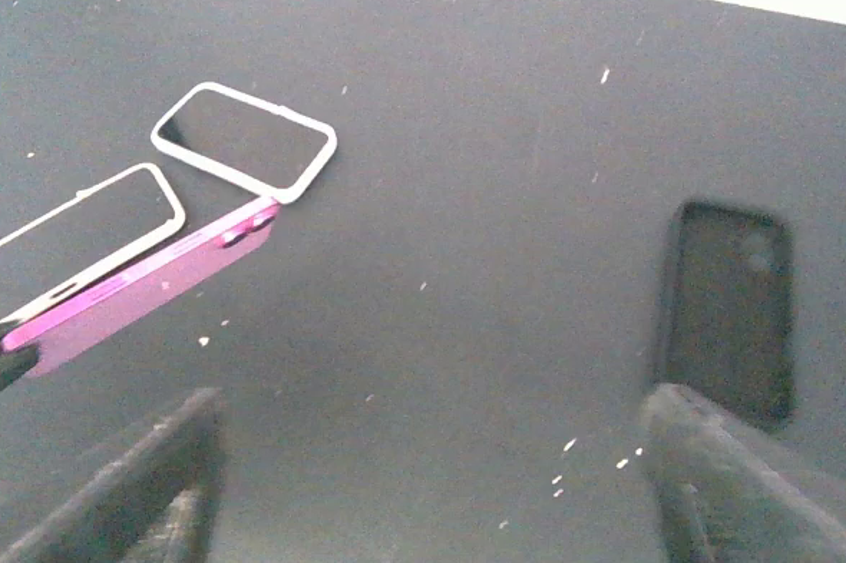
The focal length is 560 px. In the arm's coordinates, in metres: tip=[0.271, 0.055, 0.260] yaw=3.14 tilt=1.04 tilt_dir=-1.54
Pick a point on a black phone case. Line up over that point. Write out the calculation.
Black phone case: at (727, 305)
Where the gripper would land: (458, 538)
Error right in the picture ≈ 0.179 m
Error up in the picture ≈ 0.132 m
Picture right, in the arm's axes = (cos(yaw), sin(yaw)) = (cos(3.14), sin(3.14)) = (-1.000, 0.002)
Picture up, in the arm's axes = (-sin(yaw), cos(yaw)) = (-0.002, -1.000)
Move = error right · picture right + error up · picture up = 0.179 · (-1.000, 0.002) + 0.132 · (-0.002, -1.000) = (-0.179, -0.132) m
New position = tip + move = (0.271, 0.055) + (-0.179, -0.132) = (0.092, -0.077) m
Distance to move = √((-0.179)² + (-0.132)²) = 0.222 m
Lined up before the move (within 0.02 m)? 0.222 ≥ 0.02, so no
